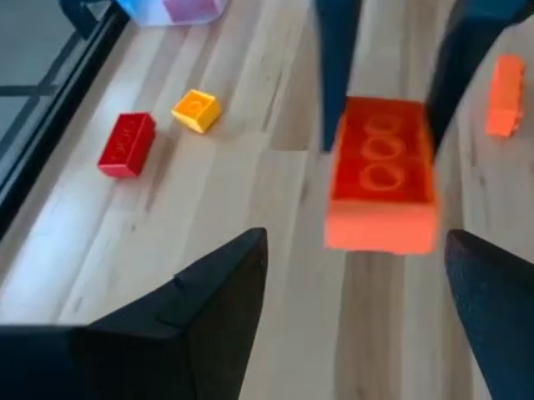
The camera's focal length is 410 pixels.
Rotating the picture 90 degrees counterclockwise, which would sit farther left, the yellow-orange block @ (197,109) or the orange block @ (383,206)?

the yellow-orange block

Scanning the image left to right, which of the orange block @ (383,206) or the red block @ (126,151) would the arm reach last?

the orange block

Would you need to add to the red block @ (126,151)'s x-coordinate to reach the centre's x?

yes

If the orange block @ (383,206) shifted slightly left in the frame, would the horizontal distance between the orange block @ (383,206) and the yellow-orange block @ (197,109) shrink?

yes

Suppose a depth-based mist overlay is applied to the picture. Which of the red block @ (126,151) or the orange block @ (383,206) would be hidden more by the mist?

the red block

Would the yellow-orange block @ (197,109) survive a crop that discards everything to the right of the gripper?

yes

